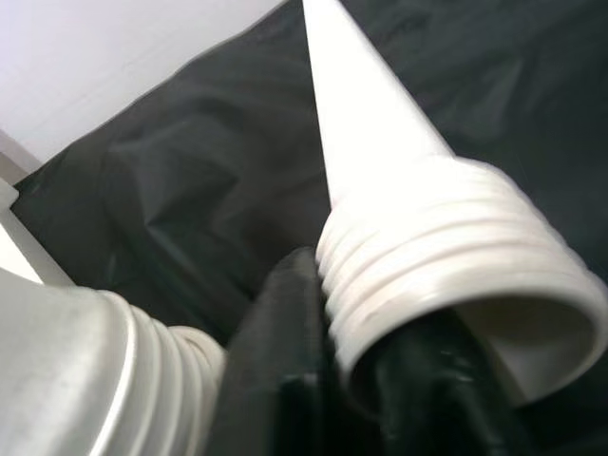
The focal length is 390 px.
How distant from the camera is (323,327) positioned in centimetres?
6.5

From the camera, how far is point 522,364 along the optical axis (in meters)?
0.07

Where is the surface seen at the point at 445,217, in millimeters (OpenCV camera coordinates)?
(23, -1, 61)

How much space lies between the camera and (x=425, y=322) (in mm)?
56

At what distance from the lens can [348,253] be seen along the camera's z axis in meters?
0.07

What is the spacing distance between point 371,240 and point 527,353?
0.121 ft

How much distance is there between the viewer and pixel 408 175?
0.07 m

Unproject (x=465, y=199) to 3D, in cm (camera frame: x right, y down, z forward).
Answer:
(2.7, -0.4, 6.4)

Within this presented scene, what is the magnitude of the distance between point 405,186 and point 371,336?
0.03 metres

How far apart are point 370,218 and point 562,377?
4.5cm

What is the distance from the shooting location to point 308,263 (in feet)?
0.24

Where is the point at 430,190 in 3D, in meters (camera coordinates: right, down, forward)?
(0.022, -0.006, 0.066)

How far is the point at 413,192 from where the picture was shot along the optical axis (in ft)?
0.22

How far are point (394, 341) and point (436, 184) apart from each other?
0.092ft

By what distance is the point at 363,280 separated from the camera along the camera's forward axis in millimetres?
61

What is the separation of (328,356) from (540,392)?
0.04 meters

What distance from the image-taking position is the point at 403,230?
0.06 metres
